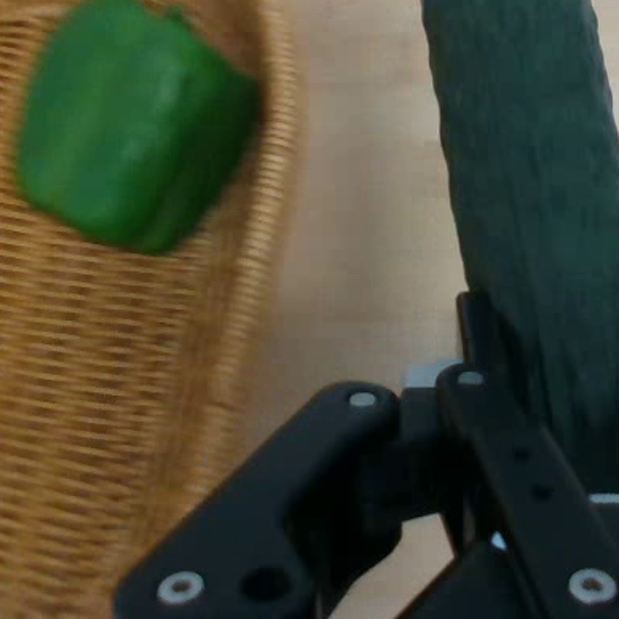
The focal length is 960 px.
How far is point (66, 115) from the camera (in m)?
0.32
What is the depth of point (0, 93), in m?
0.39
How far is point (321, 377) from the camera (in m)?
0.35
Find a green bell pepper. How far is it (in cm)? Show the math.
Location: (131, 139)
Opposite edges: (63, 221), (194, 28)
Size in the image = √((194 - 63)² + (221 - 28)²) = 233 px
Physical size ≈ 7.6 cm
Depth = focal length × physical size / size in the image = 960 × 7.6 / 233 = 31.3 cm
